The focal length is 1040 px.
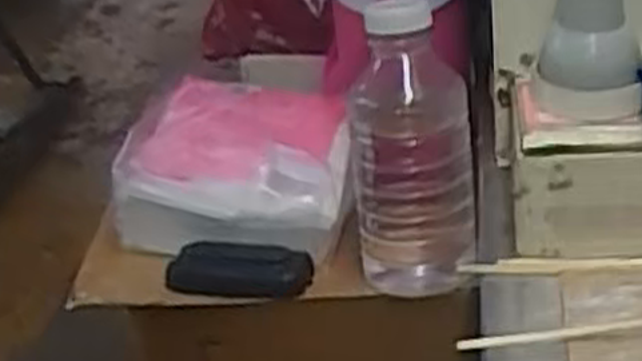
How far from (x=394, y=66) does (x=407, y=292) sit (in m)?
0.182

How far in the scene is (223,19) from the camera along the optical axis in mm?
1123

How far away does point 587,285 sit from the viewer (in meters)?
0.662

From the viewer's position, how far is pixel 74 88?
114.94 inches

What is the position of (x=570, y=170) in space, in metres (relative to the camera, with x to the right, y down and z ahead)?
(0.161, -0.007, 0.662)

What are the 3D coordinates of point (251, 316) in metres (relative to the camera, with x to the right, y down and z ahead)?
(-0.054, 0.107, 0.844)

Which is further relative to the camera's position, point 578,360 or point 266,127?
point 266,127

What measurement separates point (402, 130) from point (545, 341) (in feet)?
0.683

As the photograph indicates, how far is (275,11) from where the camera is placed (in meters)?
1.092

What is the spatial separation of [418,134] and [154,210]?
0.233 m

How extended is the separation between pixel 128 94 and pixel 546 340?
2.324 m

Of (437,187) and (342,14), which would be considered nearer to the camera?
(437,187)

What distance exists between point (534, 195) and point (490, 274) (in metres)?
0.061

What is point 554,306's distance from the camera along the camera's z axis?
2.263ft

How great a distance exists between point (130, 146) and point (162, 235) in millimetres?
79

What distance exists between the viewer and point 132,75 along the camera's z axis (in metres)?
2.937

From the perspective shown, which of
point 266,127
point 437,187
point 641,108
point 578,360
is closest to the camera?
point 578,360

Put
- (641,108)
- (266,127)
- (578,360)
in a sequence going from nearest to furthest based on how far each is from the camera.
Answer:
(578,360) < (641,108) < (266,127)

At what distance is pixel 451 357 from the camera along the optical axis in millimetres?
837

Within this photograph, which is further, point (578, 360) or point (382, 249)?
point (382, 249)

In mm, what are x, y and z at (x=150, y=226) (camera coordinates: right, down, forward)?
(-136, 38, 879)

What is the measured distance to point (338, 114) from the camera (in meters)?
0.905

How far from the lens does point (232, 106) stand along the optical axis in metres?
0.938
